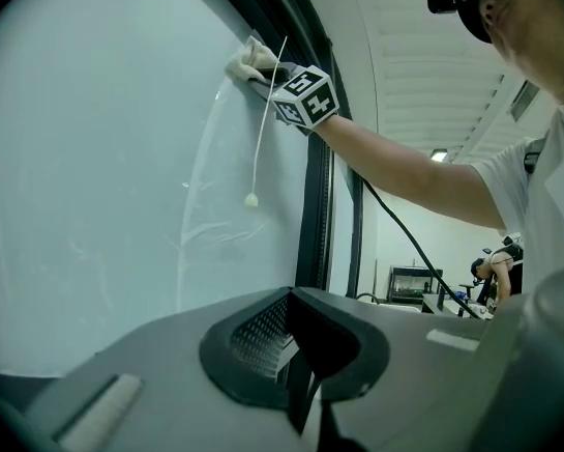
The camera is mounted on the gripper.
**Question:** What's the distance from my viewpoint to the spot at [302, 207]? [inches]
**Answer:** 21.8 inches

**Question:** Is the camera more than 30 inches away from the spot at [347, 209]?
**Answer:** yes

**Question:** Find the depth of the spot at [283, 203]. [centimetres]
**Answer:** 43.8 centimetres

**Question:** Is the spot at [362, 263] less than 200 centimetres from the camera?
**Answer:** no

